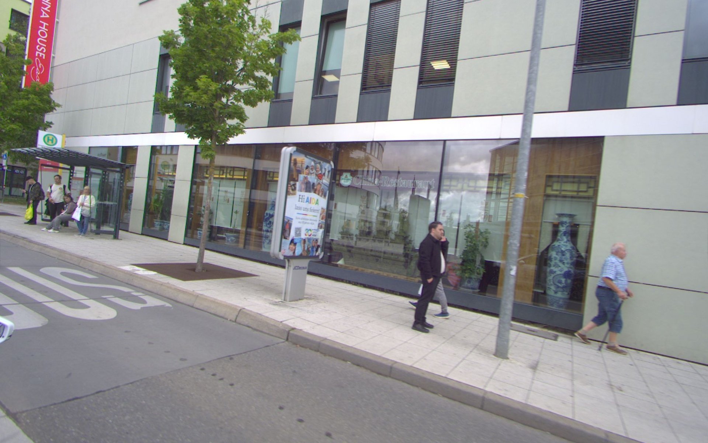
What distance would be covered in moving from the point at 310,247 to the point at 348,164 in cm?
369

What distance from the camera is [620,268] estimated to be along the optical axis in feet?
19.2

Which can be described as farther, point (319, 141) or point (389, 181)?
point (319, 141)

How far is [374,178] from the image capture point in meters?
9.27

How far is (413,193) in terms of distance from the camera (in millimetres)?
9036

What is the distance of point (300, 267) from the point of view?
656 centimetres

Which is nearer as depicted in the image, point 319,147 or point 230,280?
point 230,280

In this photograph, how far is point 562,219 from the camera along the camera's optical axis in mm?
6951

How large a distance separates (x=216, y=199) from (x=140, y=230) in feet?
13.0

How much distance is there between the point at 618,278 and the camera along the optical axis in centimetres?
588

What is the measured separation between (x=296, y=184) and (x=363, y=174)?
356cm

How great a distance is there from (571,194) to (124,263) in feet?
31.1

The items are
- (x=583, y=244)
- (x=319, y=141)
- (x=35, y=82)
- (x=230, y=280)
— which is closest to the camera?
(x=583, y=244)

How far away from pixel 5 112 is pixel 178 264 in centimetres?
1471

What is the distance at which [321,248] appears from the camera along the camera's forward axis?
6916 mm

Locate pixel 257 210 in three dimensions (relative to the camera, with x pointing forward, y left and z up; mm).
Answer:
(11306, 3049, 626)

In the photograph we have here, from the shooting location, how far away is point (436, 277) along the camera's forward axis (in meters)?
5.60

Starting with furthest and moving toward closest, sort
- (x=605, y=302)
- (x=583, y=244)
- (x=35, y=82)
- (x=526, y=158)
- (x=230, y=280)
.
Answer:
(x=35, y=82) → (x=230, y=280) → (x=583, y=244) → (x=605, y=302) → (x=526, y=158)

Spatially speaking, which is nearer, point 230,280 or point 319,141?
point 230,280

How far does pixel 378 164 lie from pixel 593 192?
184 inches

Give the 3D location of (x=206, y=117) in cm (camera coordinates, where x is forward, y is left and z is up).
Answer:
(805, 330, 242)

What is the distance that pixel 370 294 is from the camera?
8156 millimetres

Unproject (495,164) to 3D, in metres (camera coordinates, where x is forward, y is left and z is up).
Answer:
(7.75, -2.99, 1.36)
